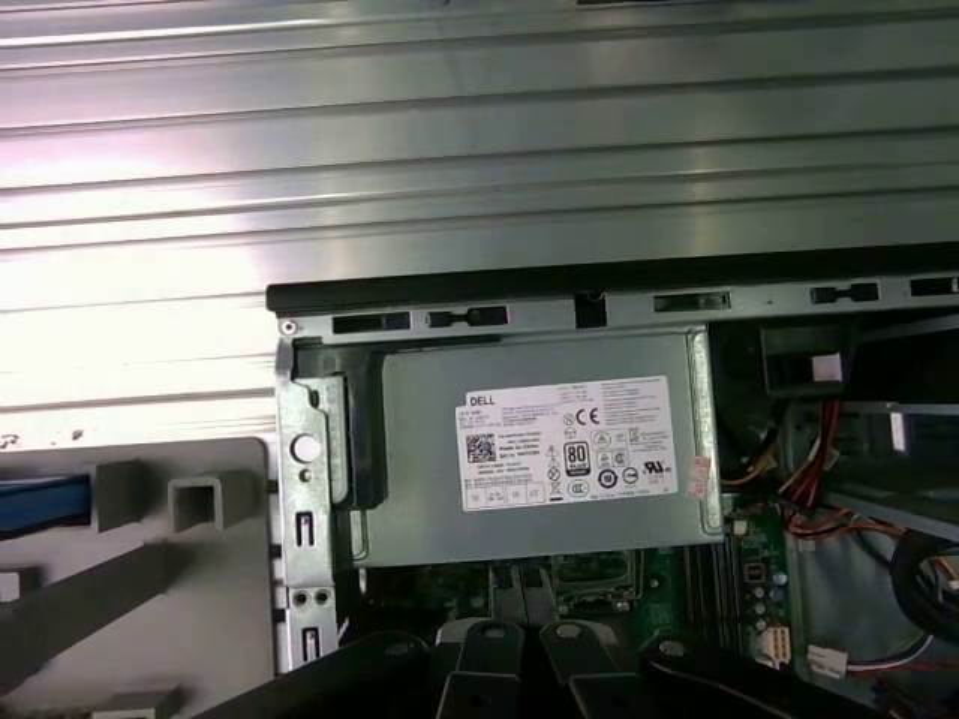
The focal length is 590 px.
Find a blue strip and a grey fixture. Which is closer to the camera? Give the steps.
Blue strip: at (32, 507), depth ≈ 28.7 cm
Grey fixture: at (167, 586), depth ≈ 35.9 cm
Comparison: 28.7 < 35.9
Closer to the camera: blue strip
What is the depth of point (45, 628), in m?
0.253
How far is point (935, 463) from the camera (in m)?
0.357
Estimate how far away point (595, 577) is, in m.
0.343
